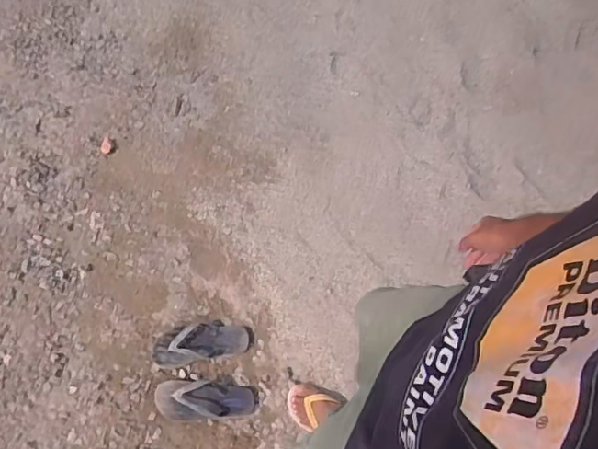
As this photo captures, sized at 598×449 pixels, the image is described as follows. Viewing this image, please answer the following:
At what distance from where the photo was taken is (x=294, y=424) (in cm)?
145.1

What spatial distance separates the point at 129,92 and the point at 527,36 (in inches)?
56.62

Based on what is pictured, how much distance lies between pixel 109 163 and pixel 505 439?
1.623 meters

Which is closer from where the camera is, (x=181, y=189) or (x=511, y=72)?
(x=181, y=189)

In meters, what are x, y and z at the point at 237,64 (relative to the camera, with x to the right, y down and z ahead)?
(-0.216, -0.559, 1.831)

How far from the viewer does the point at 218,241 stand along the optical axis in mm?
1598

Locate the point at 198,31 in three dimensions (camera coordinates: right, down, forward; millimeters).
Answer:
(-354, -681, 1848)

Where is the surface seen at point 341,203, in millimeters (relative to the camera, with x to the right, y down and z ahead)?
(134, -66, 1659)

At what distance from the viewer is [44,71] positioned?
5.844 feet

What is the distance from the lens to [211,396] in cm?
145.3

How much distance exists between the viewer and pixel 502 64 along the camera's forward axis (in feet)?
6.096

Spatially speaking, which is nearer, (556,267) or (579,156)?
(556,267)

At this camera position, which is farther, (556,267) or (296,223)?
(296,223)

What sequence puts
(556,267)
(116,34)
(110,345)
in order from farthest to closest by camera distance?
(116,34)
(110,345)
(556,267)

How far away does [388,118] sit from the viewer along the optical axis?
176.8 cm

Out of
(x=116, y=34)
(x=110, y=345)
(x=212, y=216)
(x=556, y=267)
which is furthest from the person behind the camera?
(x=116, y=34)

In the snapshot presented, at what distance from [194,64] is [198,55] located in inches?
1.60

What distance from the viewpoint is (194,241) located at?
160.5 centimetres

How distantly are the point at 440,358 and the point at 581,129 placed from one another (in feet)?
5.570

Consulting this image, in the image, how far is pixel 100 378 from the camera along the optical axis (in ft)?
4.759

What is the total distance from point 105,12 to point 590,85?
1.750 meters

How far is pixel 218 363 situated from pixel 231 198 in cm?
50.5

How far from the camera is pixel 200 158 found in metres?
1.690
